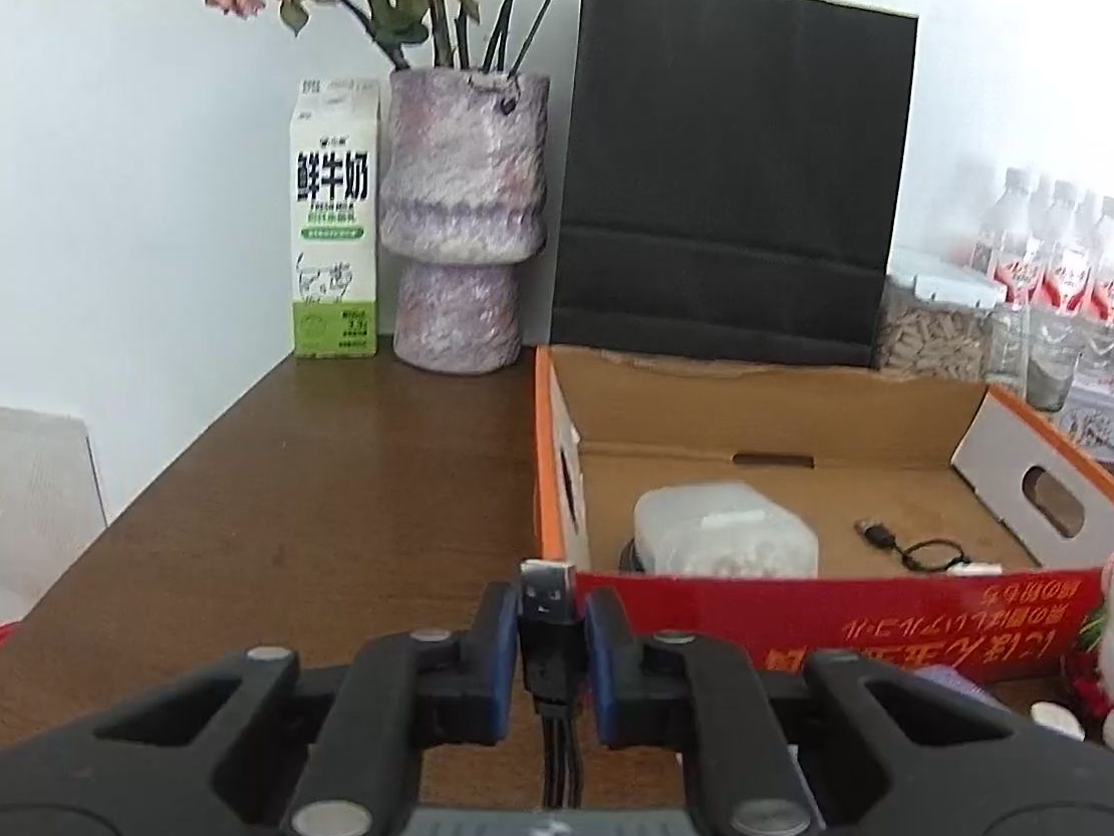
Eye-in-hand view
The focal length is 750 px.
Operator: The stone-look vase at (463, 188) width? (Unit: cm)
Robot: roughly 12.9 cm
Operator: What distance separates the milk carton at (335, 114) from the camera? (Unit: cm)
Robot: roughly 55.5 cm
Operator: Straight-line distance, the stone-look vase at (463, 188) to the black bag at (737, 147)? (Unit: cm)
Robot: roughly 20.7 cm
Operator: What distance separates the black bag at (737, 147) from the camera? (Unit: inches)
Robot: roughly 20.6 in
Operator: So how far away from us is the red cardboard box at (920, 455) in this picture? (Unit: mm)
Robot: roughly 506 mm
